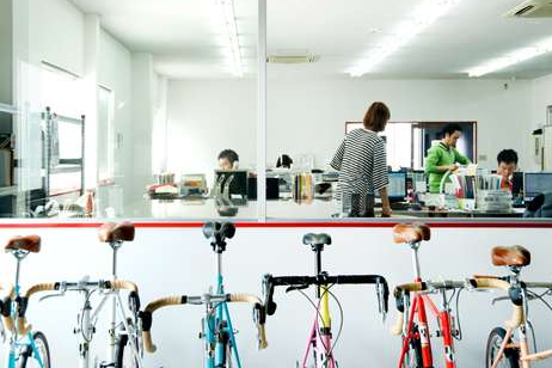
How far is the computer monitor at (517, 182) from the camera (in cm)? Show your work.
Edges: (517, 171), (517, 196)
Actual size ≈ 15.3 cm
Apparent size = 196 − 171 = 25 px
Focal length ≈ 580 px
Depth = focal length × actual size ÷ apparent size = 580 × 15.3 ÷ 25 = 355.0 cm
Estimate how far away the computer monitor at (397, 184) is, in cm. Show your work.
Edges: (397, 170), (397, 201)
Actual size ≈ 18.9 cm
Apparent size = 201 − 170 = 31 px
Depth = focal length × actual size ÷ apparent size = 580 × 18.9 ÷ 31 = 353.6 cm
